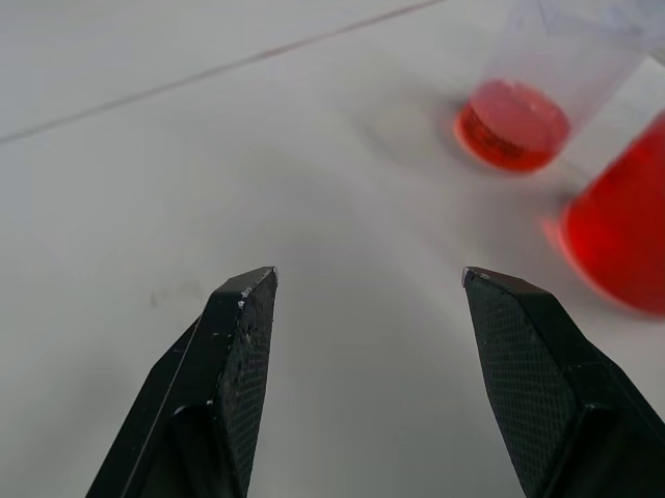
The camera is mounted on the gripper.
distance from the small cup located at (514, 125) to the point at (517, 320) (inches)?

7.5 inches

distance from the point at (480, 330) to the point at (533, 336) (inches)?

1.0 inches

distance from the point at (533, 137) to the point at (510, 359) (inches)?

7.6 inches

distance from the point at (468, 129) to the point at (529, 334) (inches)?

8.1 inches

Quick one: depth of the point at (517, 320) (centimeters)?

7.4 centimeters

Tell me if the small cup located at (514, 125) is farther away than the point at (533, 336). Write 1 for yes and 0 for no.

1

